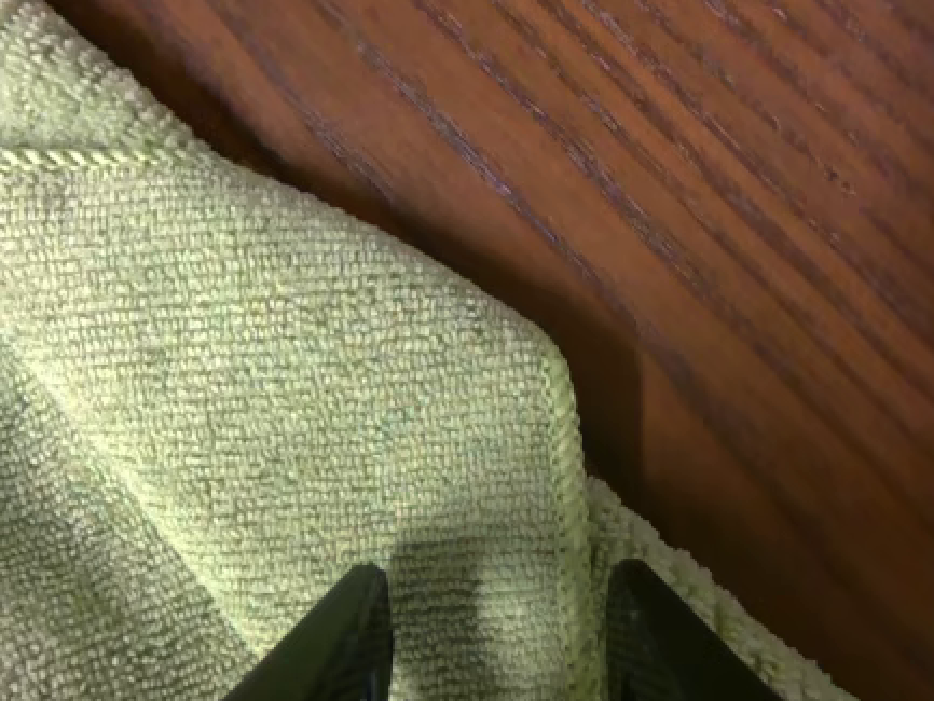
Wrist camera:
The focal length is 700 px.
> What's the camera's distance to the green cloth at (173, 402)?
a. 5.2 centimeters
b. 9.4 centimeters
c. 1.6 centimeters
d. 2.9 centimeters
b
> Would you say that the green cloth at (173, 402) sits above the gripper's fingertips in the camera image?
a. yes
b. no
a
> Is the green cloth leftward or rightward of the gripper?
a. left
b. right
a
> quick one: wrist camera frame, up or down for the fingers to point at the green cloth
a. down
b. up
b
